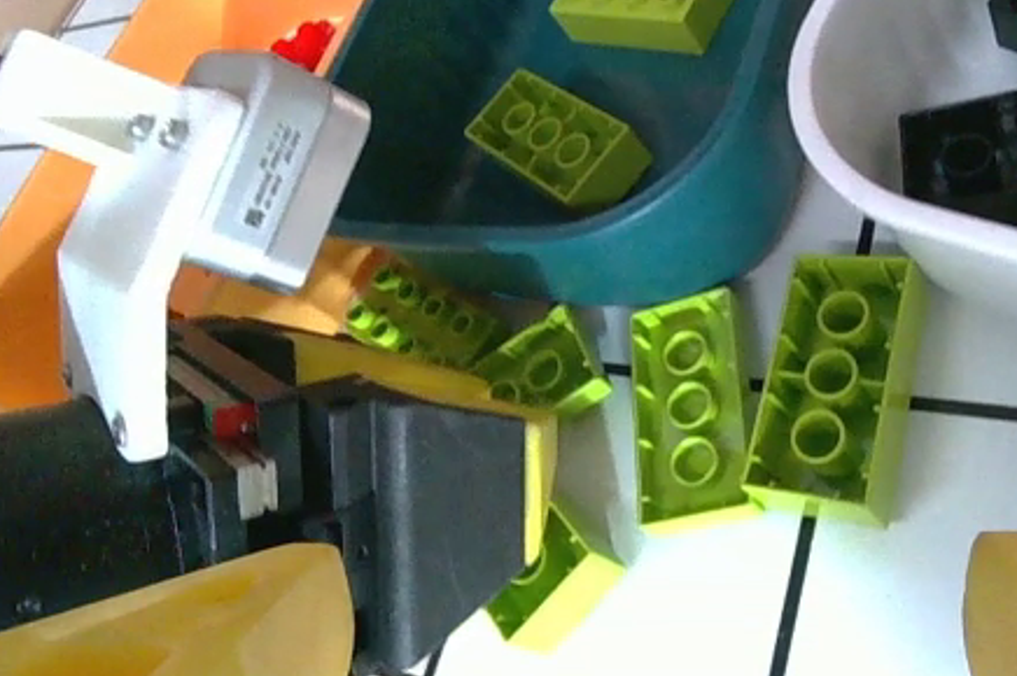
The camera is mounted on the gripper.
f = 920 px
> Assess: is the lime green lego located at (x=686, y=357) too wide for a finger spread of 0.02 meters?
A: No B: Yes
B
> where is the lime green lego located at (x=686, y=357) relative to the long lime green brick located at (x=836, y=392) in camera left/right, up/down, forward/back terms?
A: left 0.04 meters; up 0.01 meters; forward 0.03 meters B: right 0.04 meters; up 0.01 meters; forward 0.03 meters
A
